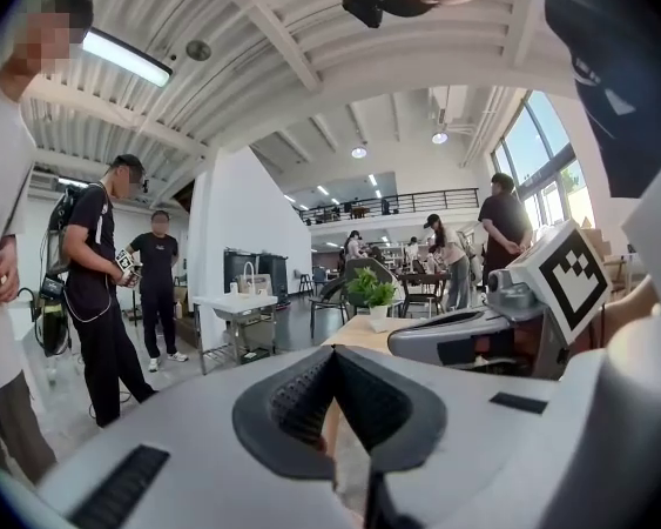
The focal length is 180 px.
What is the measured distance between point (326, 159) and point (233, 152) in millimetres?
6097

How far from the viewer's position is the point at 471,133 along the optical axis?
13.368 feet

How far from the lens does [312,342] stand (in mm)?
1712

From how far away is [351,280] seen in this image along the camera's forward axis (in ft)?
5.008

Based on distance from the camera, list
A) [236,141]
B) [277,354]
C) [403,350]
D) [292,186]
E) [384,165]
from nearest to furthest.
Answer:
[403,350] < [277,354] < [236,141] < [384,165] < [292,186]

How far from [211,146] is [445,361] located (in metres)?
2.999

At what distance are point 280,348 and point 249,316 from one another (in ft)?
1.547

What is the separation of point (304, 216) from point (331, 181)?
1.970 metres

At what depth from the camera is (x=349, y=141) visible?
21.397 ft

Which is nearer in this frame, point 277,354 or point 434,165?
point 277,354

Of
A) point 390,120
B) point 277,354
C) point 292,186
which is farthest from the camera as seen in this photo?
point 292,186

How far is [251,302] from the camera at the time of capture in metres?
1.305

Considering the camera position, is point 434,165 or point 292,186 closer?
point 434,165

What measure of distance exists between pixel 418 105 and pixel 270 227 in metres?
5.987

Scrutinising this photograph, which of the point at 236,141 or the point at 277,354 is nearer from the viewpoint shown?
the point at 277,354

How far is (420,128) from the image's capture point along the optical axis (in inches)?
204.39

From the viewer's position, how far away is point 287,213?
453.1 centimetres

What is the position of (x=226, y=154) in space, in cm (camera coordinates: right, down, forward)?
(-137.4, -143.9, 190.1)

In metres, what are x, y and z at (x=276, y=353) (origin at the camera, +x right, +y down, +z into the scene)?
(-0.486, 0.806, 1.480)

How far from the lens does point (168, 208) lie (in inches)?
132.86

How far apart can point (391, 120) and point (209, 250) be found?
7056 millimetres

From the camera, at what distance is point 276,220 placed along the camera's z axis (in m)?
4.023

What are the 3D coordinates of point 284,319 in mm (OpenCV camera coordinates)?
(-702, 844, 2627)
